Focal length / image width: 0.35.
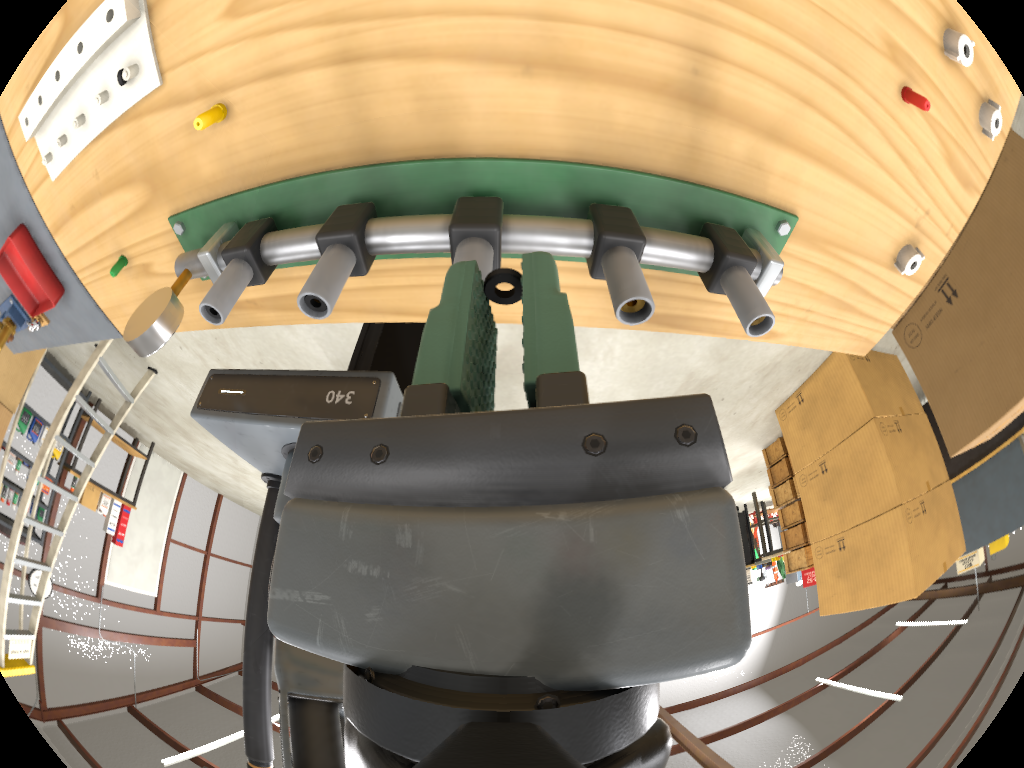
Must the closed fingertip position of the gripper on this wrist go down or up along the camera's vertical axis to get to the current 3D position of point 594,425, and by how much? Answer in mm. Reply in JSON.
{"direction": "down", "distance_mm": 40}

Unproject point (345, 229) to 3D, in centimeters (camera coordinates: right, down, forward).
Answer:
(-9.8, -9.1, 17.9)

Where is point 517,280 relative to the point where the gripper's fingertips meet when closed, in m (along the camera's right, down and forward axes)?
(0.003, -0.002, -0.012)

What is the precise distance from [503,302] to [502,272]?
0.013m

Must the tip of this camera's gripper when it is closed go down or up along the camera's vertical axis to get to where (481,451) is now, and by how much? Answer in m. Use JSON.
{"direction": "down", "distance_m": 0.045}

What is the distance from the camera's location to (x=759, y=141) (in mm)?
159

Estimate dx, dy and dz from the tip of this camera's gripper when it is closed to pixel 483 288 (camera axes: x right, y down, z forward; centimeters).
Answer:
(-0.9, -0.1, -0.8)

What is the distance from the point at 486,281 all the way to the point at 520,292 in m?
0.012

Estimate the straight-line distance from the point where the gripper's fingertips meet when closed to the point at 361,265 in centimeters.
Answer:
12.4

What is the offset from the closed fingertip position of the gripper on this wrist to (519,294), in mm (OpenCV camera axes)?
(4, 1, -7)

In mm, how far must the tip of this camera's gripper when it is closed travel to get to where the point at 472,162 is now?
126

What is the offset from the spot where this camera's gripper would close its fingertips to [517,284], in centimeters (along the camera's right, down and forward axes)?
(0.3, -0.1, -1.1)

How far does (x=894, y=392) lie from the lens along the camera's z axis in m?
1.322

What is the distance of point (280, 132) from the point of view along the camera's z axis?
0.522 feet

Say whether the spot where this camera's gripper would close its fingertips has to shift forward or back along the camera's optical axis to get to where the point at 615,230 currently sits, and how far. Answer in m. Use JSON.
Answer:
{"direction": "forward", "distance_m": 0.056}

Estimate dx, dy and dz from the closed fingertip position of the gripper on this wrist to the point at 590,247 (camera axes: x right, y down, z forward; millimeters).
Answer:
(49, -50, 72)

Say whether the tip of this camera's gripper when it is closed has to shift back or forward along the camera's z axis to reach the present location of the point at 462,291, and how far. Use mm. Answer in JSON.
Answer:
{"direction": "back", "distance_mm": 23}

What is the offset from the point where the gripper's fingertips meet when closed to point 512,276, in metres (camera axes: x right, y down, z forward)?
(0.001, -0.003, -0.014)

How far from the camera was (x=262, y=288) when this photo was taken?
27.4 centimetres

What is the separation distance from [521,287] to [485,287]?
1.2 centimetres
